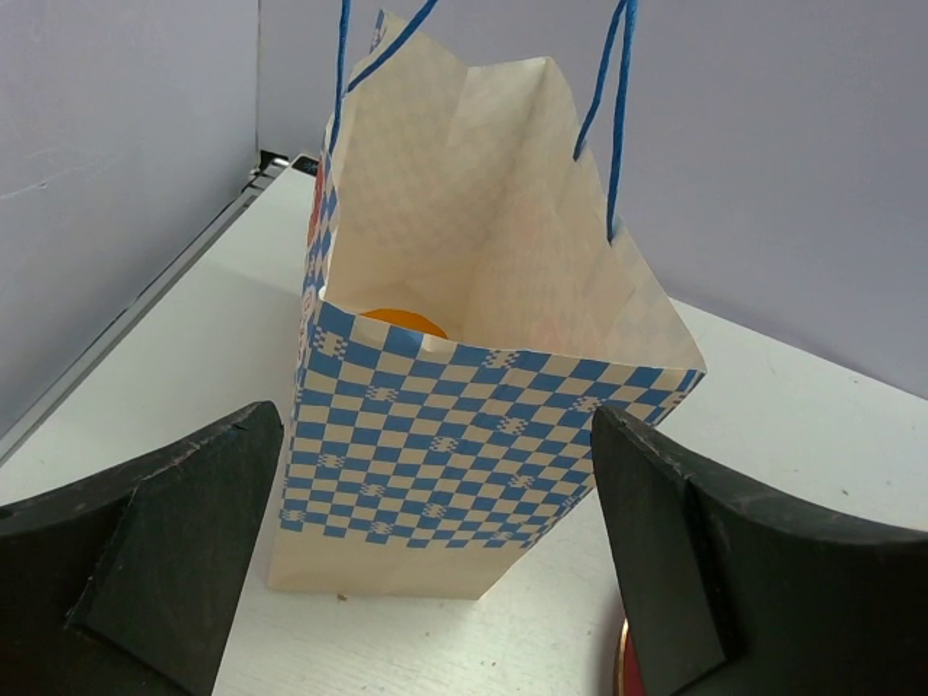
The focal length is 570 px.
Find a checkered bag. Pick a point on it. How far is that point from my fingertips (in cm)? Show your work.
Where the fingertips would meet: pixel (432, 417), depth ≈ 14.9 cm
Checkered bag: pixel (461, 213), depth ≈ 47.8 cm
Ahead = object depth - fingertip depth = 47.8 - 14.9 = 32.9 cm
Right of the fingertips ≈ 1.3 cm
Down from the fingertips ≈ -13.4 cm
Total distance = √(ahead² + right² + down²) = √(32.9² + 1.3² + (-13.4)²) = 35.5 cm
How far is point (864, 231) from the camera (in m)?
0.62
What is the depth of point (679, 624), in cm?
9.2
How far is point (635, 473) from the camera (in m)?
0.11
